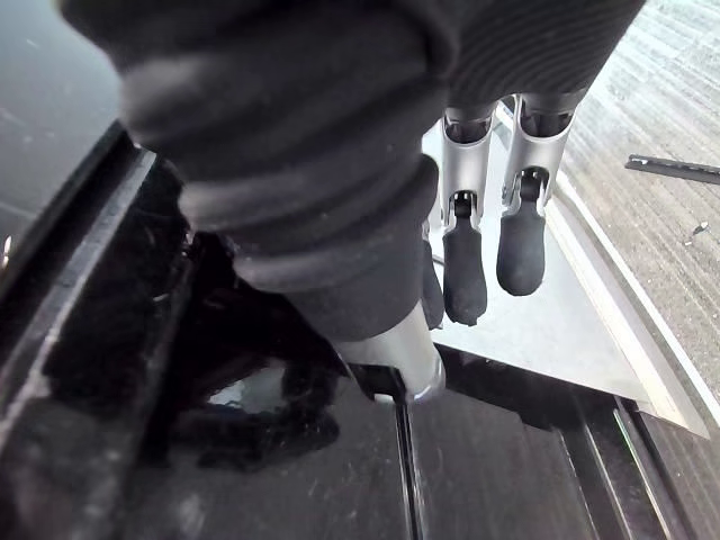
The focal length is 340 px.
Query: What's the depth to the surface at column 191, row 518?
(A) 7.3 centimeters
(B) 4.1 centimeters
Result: (A) 7.3 centimeters
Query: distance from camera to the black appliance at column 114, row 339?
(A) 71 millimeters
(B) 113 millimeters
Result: (A) 71 millimeters
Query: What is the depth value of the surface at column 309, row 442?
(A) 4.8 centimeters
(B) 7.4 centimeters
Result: (B) 7.4 centimeters
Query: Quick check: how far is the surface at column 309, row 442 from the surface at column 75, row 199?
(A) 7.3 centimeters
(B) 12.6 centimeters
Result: (A) 7.3 centimeters
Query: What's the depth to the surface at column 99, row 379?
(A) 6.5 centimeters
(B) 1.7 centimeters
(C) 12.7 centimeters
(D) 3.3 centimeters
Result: (A) 6.5 centimeters
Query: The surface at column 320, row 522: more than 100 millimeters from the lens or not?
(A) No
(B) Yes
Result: (A) No
